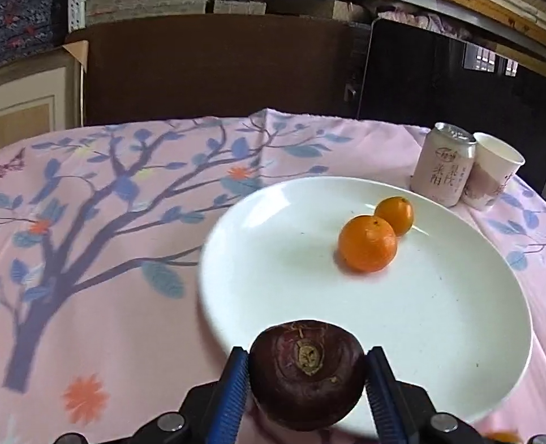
[request] the depth at the plate at (425, 329)?
(A) 23 cm (B) 37 cm
[reply] (A) 23 cm
[request] If I'm looking through this camera, how far away is the surface at (18, 373)?
(A) 10 cm (B) 18 cm
[reply] (B) 18 cm
[request] Checking: how far is the dark purple round fruit at (307, 374) from my camera right now?
(A) 15 cm (B) 10 cm
[reply] (B) 10 cm
[request] Determine whether the soft pink tablecloth at (85, 295) is positioned at a distance of less than 10 cm from the camera.
(A) No (B) Yes
[reply] (A) No
[request] farther from camera: the surface at (256, 18) than the surface at (407, 407)?
(A) No (B) Yes
[reply] (B) Yes
[request] Which is farther from the spot the photo was taken from, the surface at (301, 30) or the surface at (465, 287)?
(A) the surface at (465, 287) (B) the surface at (301, 30)
[reply] (B) the surface at (301, 30)
[request] Give the 3D distance separating the plate at (425, 329) and the soft pink tablecloth at (85, 295).
(A) 51 cm (B) 14 cm (C) 26 cm (D) 7 cm
[reply] (C) 26 cm
